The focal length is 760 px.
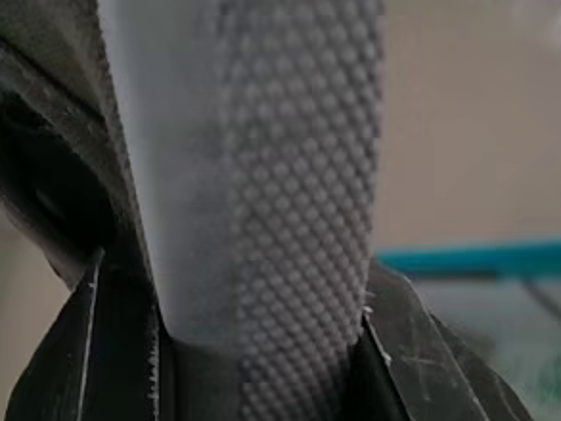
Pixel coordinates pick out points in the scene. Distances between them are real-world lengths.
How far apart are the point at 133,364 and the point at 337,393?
21 mm

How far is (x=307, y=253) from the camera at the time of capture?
6.5 cm

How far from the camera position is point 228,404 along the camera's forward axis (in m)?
0.070

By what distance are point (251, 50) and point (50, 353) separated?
3.3 cm

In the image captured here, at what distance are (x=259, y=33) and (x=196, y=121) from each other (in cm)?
1.0

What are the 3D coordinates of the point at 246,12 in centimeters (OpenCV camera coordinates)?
(-0.3, -1.8, 7.0)

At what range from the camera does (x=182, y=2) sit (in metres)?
0.069

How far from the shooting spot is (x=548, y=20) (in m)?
0.361

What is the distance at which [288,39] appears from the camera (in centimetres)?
7.1

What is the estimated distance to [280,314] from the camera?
0.066 m

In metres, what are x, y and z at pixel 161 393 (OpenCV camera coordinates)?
(-0.010, 0.015, 0.061)

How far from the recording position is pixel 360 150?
0.221 feet

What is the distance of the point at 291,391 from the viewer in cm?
7.1

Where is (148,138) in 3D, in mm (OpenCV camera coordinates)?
(-12, -6, 66)

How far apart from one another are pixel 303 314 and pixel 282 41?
0.025 m

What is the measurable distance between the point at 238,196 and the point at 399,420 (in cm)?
2.3

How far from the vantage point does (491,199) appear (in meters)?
0.342

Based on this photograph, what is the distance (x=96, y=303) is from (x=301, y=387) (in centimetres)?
2.1
